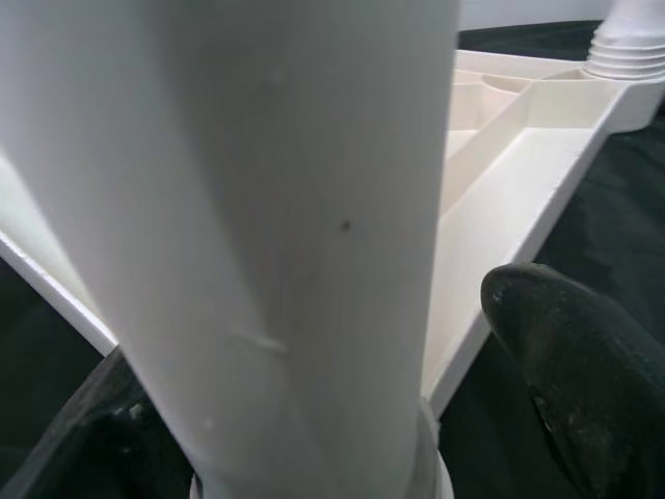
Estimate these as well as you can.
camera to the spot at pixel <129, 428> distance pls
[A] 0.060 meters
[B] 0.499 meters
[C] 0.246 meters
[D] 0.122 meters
[A] 0.060 meters
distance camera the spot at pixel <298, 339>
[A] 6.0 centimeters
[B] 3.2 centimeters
[A] 6.0 centimeters
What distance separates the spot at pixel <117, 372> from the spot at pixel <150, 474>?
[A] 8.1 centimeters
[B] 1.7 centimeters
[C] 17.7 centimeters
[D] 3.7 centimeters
[B] 1.7 centimeters
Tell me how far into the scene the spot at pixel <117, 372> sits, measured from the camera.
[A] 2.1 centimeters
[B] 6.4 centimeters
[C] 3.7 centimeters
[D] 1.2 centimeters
[B] 6.4 centimeters
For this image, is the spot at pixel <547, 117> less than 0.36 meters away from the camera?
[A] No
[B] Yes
[B] Yes
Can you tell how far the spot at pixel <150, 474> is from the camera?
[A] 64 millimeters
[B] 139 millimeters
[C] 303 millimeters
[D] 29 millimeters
[A] 64 millimeters
